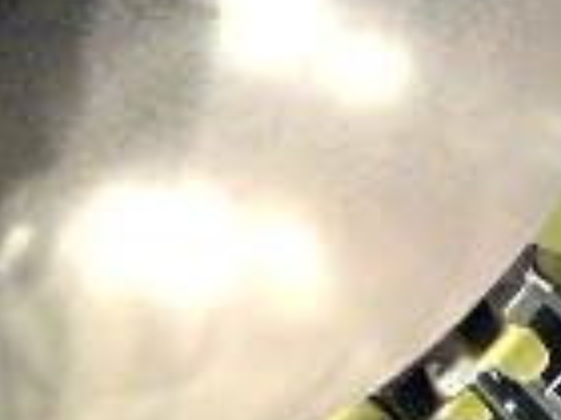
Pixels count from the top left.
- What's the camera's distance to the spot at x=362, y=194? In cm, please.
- 7.5 centimeters
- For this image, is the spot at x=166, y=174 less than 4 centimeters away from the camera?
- No
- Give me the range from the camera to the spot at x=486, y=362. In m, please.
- 1.980 meters
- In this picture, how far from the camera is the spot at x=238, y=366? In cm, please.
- 9.2 centimeters
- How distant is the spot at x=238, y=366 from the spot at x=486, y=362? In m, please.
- 2.834 meters
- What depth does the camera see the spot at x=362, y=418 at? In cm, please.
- 208.5 centimeters
